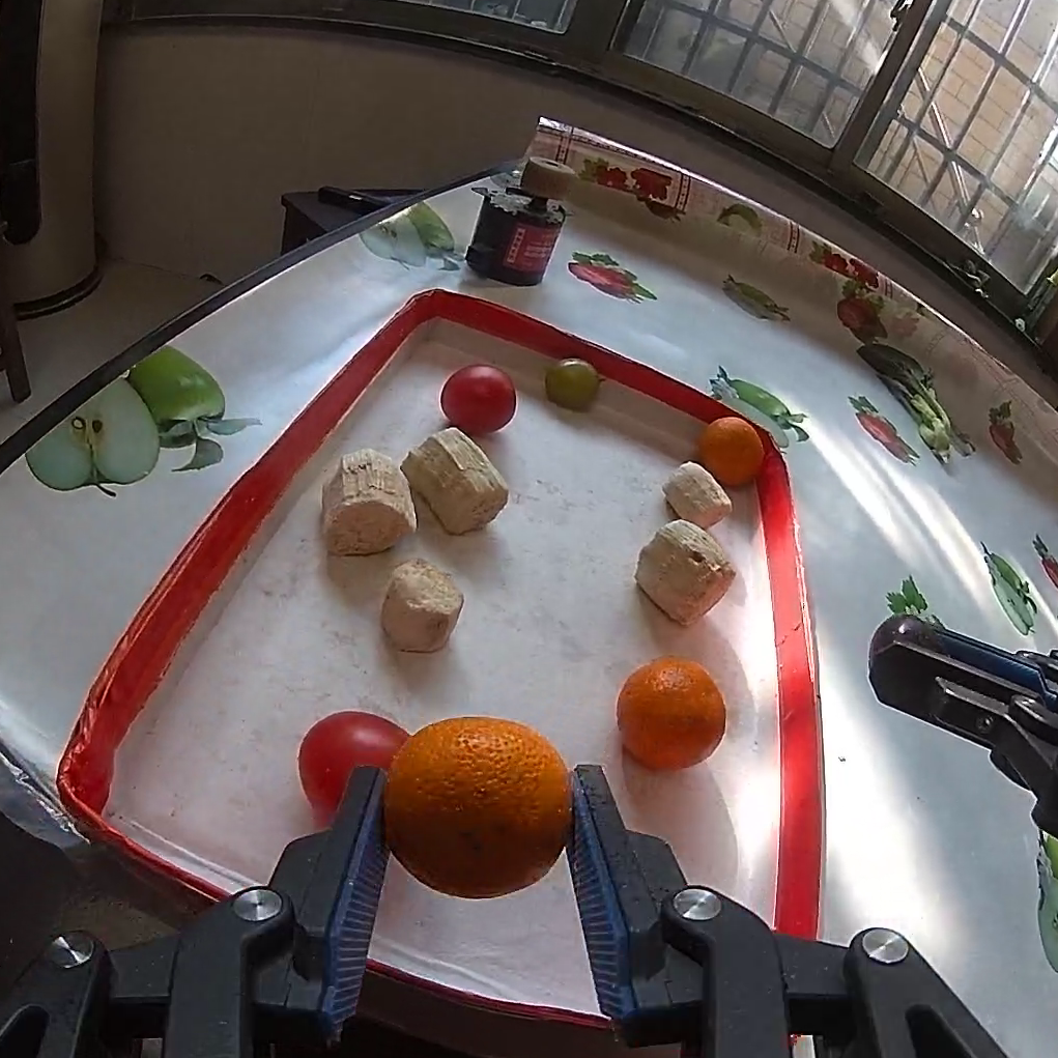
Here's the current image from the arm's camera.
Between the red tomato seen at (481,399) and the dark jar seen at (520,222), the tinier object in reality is the red tomato.
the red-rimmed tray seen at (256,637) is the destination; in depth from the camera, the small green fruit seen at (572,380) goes closer
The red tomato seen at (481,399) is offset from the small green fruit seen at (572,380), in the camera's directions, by 5 cm left, 3 cm down and 4 cm back.
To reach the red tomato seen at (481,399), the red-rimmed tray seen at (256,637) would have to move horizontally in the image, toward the right.
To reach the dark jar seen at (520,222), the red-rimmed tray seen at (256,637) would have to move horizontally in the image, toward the right.
